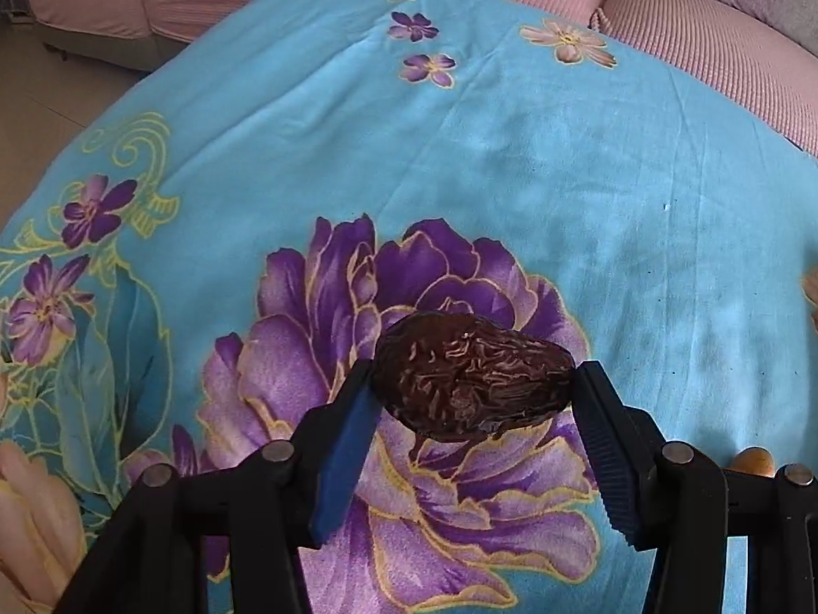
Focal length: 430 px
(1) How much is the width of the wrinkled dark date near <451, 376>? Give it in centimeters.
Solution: around 3.2 cm
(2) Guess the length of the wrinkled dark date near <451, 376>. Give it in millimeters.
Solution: around 52 mm
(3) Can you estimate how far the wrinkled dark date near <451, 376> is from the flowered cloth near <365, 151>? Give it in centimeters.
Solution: around 16.5 cm
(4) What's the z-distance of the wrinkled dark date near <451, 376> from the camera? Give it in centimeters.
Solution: around 10.2 cm
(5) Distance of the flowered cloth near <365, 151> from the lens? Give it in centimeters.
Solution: around 23.1 cm
